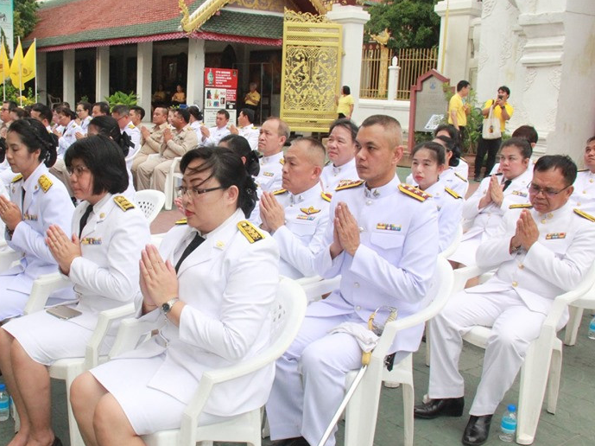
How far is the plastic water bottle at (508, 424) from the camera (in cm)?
331.1
